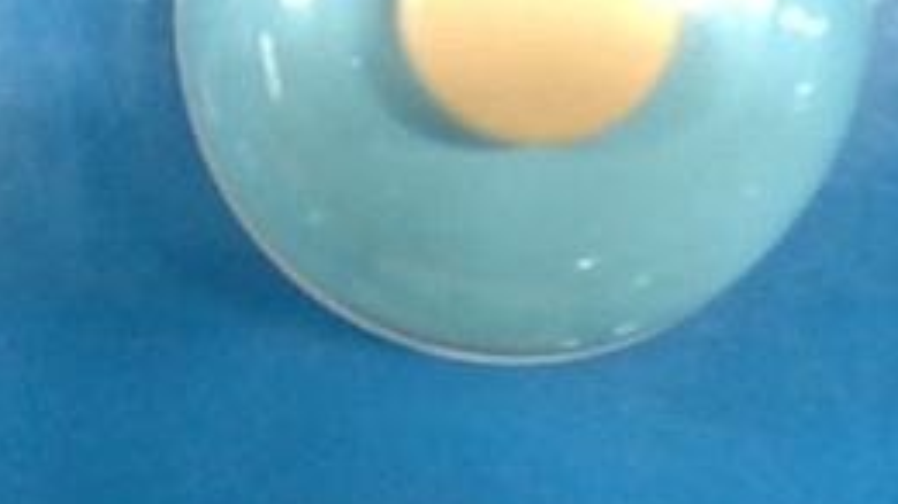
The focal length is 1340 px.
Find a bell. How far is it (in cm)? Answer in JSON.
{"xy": [519, 1], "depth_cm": 9.2}
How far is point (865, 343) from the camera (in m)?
0.140
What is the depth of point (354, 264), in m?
0.109
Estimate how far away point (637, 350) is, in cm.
14.1
